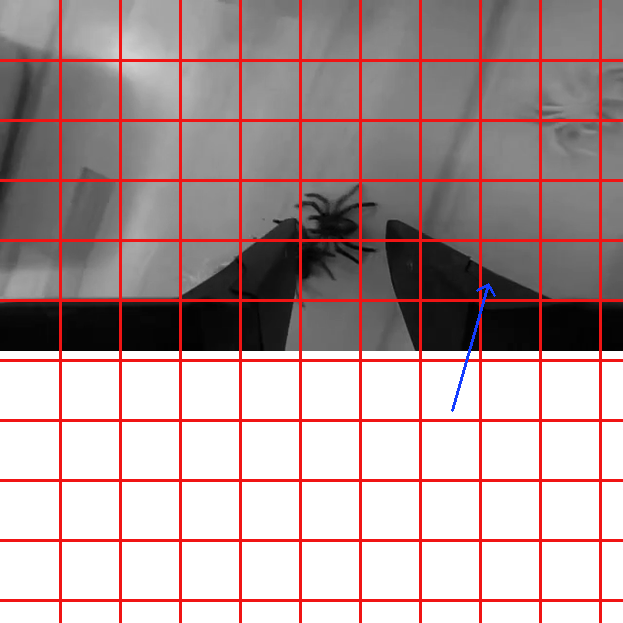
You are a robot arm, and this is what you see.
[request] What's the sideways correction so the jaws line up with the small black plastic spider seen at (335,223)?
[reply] 2 mm to the left
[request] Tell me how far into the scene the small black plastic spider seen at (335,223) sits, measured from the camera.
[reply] around 122 mm
